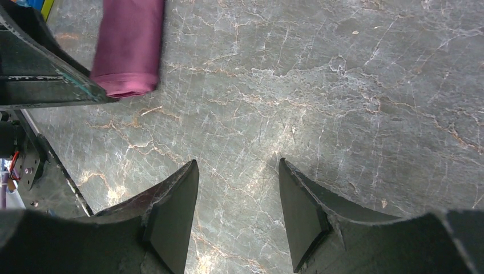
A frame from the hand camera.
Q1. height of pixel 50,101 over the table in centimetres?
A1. 7.9cm

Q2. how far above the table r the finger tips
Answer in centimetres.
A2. 4.4cm

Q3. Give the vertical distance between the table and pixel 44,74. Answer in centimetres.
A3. 8.5cm

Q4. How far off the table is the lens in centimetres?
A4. 17.2cm

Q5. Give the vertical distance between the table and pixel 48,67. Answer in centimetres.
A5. 8.4cm

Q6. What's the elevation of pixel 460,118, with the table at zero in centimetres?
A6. 0.0cm

